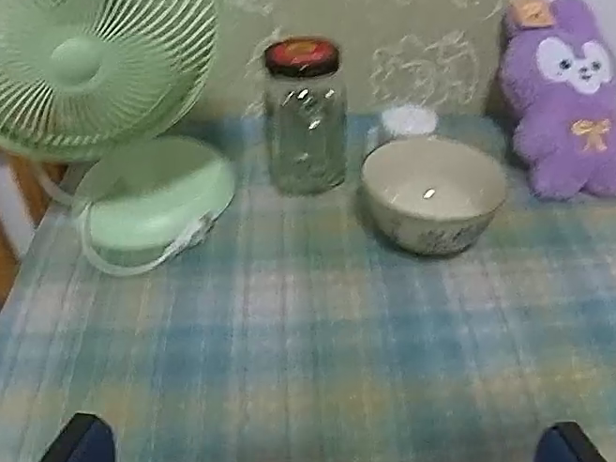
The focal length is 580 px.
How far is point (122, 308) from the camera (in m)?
0.466
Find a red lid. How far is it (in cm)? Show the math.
Pixel: (303, 57)
Edges: (263, 57), (338, 57)
Size in the image = 338 - 263 = 75 px
True size: about 6.8 cm
Distance = focal length * true size / size in the image = 580 * 6.8 / 75 = 52.6 cm
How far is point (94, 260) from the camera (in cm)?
50.7
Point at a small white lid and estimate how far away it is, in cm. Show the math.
Pixel: (407, 121)
Edges: (380, 122), (438, 117)
Size in the image = sqrt((438 - 380)^2 + (122 - 117)^2) = 58 px
True size: about 5.8 cm
Distance = focal length * true size / size in the image = 580 * 5.8 / 58 = 58.0 cm
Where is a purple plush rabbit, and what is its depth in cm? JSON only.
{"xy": [569, 115], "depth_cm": 53.2}
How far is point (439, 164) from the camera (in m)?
0.520
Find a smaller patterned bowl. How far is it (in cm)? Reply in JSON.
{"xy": [433, 196], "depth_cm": 51.9}
